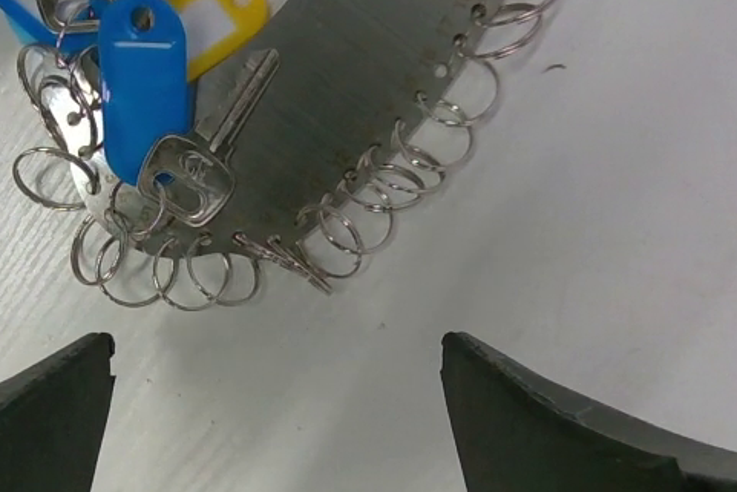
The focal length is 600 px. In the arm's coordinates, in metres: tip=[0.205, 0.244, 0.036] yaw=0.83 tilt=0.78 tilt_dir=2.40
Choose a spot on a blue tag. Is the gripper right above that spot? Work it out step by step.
Blue tag: pixel (147, 94)
Spot straight below the gripper: (277, 322)
Gap right in the image ≈ -0.033 m
Gap up in the image ≈ 0.063 m
Image right, in the arm's axes = (cos(yaw), sin(yaw)) = (cos(0.83), sin(0.83)) = (0.675, 0.738)
Image up, in the arm's axes = (-sin(yaw), cos(yaw)) = (-0.738, 0.675)
Move = gap right × image right + gap up × image up = -0.033 × (0.675, 0.738) + 0.063 × (-0.738, 0.675) = (-0.069, 0.018) m
Target = tip + move = (0.205, 0.244) + (-0.069, 0.018) = (0.136, 0.262) m
Length of the move = √((-0.069)² + 0.018²) = 0.071 m
Lined up (within 0.02 m)? 0.071 ≥ 0.02, so no
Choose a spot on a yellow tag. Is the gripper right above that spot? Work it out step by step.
Yellow tag: pixel (226, 9)
Spot straight below the gripper: (277, 322)
Gap right in the image ≈ -0.014 m
Gap up in the image ≈ 0.088 m
Image right, in the arm's axes = (cos(yaw), sin(yaw)) = (cos(0.83), sin(0.83)) = (0.675, 0.738)
Image up, in the arm's axes = (-sin(yaw), cos(yaw)) = (-0.738, 0.675)
Move = gap right × image right + gap up × image up = -0.014 × (0.675, 0.738) + 0.088 × (-0.738, 0.675) = (-0.074, 0.049) m
Target = tip + move = (0.205, 0.244) + (-0.074, 0.049) = (0.131, 0.293) m
Length of the move = √((-0.074)² + 0.049²) = 0.089 m
Lined up (within 0.02 m)? 0.089 ≥ 0.02, so no
